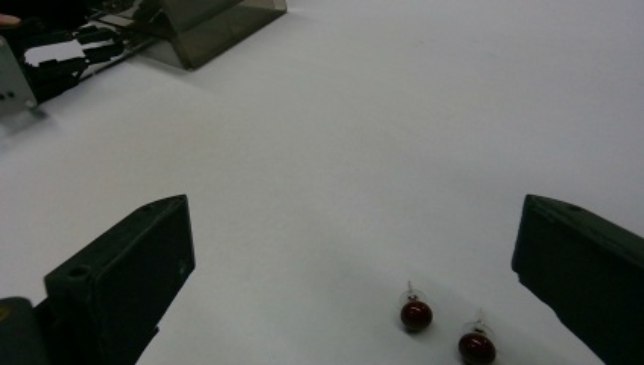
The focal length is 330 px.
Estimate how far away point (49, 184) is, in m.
0.241
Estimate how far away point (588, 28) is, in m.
0.237
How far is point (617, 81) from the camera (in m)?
0.193
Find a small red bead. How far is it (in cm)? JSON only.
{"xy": [477, 349], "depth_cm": 11.1}
